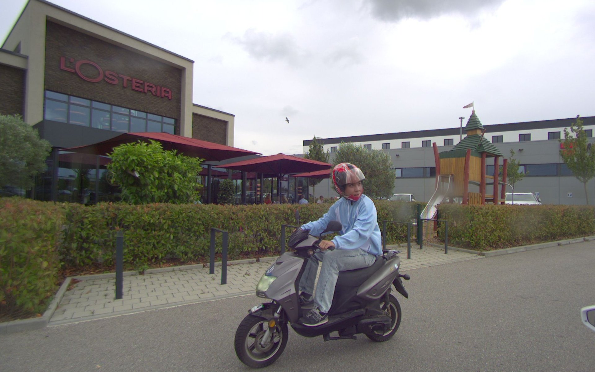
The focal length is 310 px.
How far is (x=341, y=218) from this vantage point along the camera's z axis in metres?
3.22

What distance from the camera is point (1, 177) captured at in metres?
7.99

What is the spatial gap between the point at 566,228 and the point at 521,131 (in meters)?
55.6

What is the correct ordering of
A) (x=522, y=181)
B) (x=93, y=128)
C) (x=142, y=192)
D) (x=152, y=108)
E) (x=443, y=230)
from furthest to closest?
(x=522, y=181) → (x=152, y=108) → (x=93, y=128) → (x=443, y=230) → (x=142, y=192)

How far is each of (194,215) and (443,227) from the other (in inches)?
233

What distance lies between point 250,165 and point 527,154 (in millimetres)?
29543

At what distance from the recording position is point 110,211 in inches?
210

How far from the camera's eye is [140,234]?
5.48 m

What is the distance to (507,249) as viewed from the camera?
7949 millimetres

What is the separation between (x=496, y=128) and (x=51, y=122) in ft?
215

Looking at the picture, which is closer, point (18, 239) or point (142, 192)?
point (18, 239)

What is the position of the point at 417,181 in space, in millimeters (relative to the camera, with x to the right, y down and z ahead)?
(13672, -708, 35481)

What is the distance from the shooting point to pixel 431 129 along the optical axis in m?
62.3

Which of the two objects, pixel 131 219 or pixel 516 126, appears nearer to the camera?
pixel 131 219

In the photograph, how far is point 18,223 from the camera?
11.5ft

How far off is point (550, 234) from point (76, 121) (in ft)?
56.3

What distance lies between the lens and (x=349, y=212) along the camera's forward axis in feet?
10.2

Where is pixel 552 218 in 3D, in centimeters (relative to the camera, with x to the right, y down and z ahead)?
(818, 93, 989)

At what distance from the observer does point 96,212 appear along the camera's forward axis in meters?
5.14

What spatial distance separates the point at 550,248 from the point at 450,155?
5.63 meters

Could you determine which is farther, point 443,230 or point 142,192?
point 443,230

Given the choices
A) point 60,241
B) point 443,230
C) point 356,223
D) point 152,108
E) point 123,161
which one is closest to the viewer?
point 356,223

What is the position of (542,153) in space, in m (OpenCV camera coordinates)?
(23.90, -3.27, 30.04)
